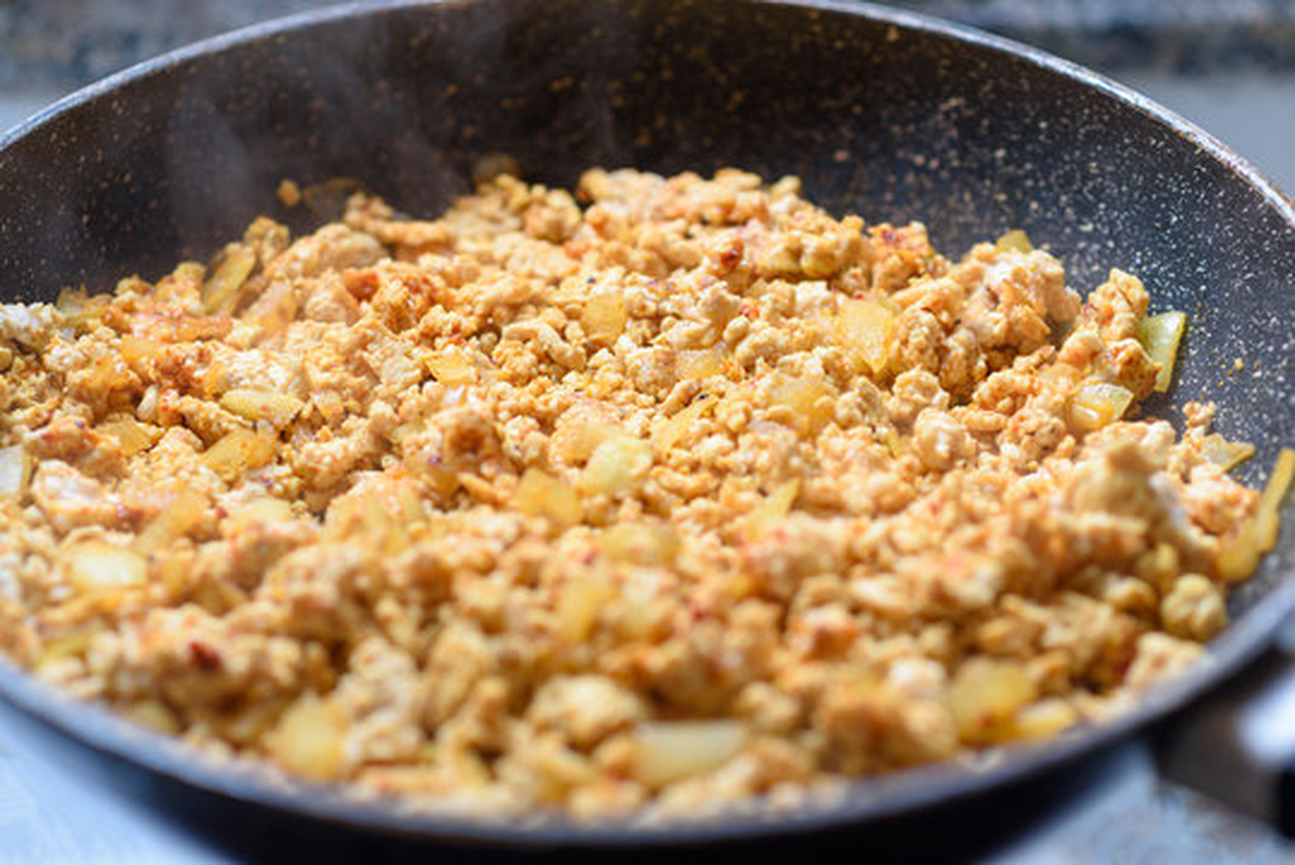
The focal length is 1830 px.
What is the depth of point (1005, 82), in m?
0.428
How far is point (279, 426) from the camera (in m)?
0.376
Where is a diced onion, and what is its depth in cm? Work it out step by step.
Location: (1260, 525)
Edge pixels: (1228, 580), (1293, 450)
Size in pixels = √((1293 - 1228)² + (580 - 450)²) = 145 px
True size ≈ 2.7 cm
Distance = focal length × true size / size in pixels = 1830 × 2.7 / 145 = 34.1 cm
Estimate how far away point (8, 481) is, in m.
0.357
